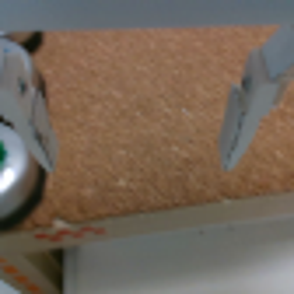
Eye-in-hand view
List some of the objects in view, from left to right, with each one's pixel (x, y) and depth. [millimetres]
silver can: [22, 180], 237 mm
cardboard box: [33, 271], 311 mm
cardboard box: [264, 208], 267 mm

